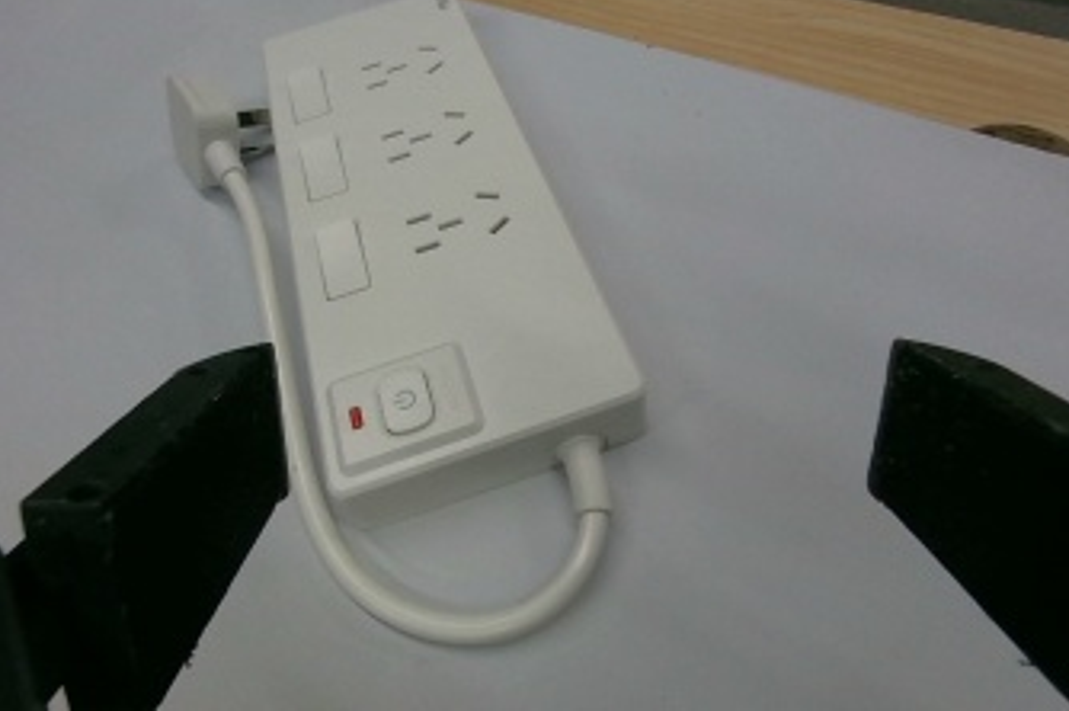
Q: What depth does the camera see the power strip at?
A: 0.190 metres
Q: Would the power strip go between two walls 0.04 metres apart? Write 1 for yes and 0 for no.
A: 0
